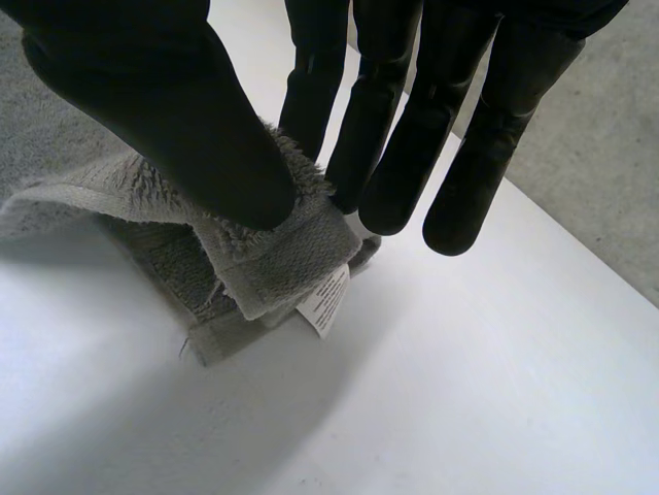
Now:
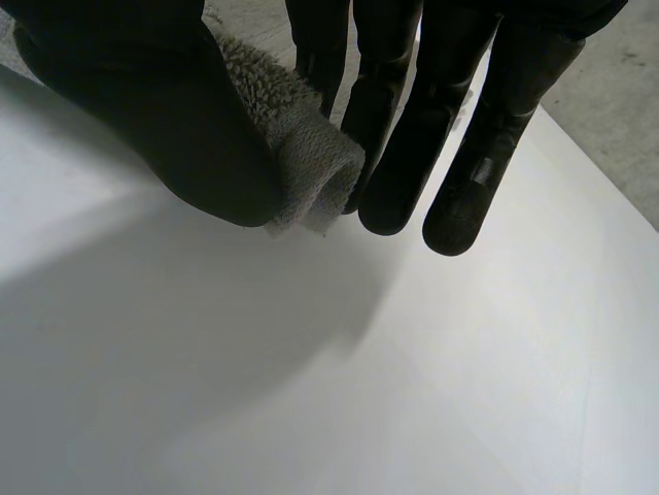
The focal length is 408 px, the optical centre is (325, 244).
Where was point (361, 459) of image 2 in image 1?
out of view
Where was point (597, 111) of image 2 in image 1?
[643, 250]
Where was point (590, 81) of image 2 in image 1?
[631, 222]
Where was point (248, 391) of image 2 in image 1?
out of view
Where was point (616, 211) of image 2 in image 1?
out of view
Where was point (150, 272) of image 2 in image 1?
out of view
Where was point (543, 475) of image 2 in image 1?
out of view
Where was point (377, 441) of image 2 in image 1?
out of view
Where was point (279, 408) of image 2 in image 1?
out of view
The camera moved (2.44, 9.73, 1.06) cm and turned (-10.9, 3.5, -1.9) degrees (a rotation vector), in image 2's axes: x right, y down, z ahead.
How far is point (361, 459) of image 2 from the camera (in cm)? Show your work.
Match in image 1: out of view, so can't triangulate
Depth by eye ≈ 13.6 cm
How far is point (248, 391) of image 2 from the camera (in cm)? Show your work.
Match in image 1: out of view, so can't triangulate
Depth by eye ≈ 12.7 cm
